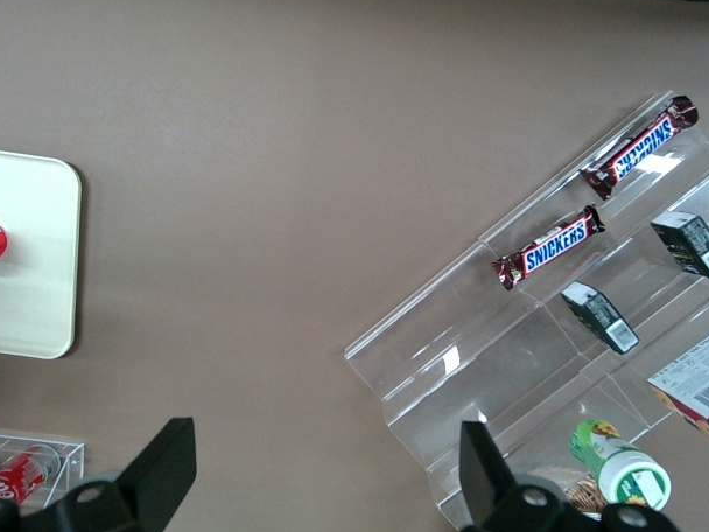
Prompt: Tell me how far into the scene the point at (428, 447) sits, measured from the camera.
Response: 61 centimetres

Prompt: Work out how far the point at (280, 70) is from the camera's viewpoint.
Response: 57 centimetres

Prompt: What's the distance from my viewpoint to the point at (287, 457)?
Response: 64 centimetres

